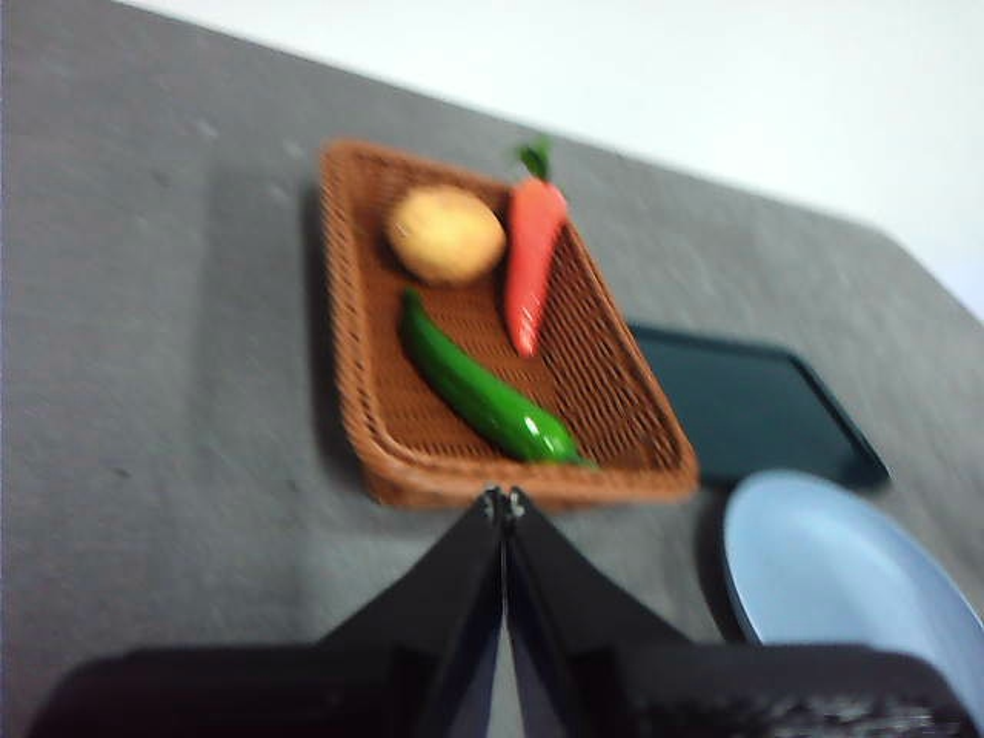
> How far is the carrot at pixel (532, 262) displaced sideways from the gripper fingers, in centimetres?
Close to 2 centimetres to the right.
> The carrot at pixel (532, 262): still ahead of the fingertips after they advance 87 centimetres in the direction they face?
No
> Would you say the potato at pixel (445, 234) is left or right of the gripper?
Left, I think.
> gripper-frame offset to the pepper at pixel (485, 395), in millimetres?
You'd move 11 millimetres to the left, 76 millimetres down and 247 millimetres forward.
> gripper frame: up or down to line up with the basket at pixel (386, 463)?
For pointing at the basket at pixel (386, 463), the required vertical shift in the end effector's frame is down.
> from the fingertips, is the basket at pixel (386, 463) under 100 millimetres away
No
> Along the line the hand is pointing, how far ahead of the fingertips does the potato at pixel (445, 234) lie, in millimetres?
Approx. 338 millimetres.
